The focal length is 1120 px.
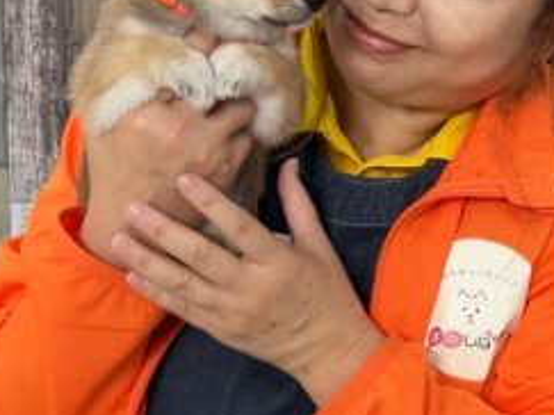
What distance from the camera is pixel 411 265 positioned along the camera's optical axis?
3.26ft

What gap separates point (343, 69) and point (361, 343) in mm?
256

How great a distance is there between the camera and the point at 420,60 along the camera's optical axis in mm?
966

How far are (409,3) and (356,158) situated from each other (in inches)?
7.7

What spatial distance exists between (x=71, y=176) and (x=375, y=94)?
0.94 ft

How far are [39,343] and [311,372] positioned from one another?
24cm

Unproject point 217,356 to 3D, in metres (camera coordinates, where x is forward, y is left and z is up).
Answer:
(1.06, 0.05, -0.14)

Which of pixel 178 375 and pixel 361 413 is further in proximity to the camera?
pixel 178 375

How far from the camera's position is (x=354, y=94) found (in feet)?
3.57

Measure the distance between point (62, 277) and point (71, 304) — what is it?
25mm

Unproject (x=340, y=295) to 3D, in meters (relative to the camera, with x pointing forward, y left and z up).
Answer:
(0.92, -0.05, -0.07)

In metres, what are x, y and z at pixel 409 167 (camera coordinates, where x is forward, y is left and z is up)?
(1.05, -0.12, 0.04)

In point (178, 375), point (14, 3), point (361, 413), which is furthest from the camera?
point (14, 3)

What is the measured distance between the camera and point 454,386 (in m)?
0.98

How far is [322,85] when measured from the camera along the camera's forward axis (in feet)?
3.55

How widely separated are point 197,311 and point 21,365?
19cm

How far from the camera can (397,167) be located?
3.45ft

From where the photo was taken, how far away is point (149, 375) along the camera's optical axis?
41.7 inches

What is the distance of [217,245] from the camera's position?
35.8 inches

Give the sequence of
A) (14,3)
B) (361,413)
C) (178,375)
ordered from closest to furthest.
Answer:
(361,413) < (178,375) < (14,3)

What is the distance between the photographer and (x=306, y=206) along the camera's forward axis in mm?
968

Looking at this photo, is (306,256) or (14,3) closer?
(306,256)
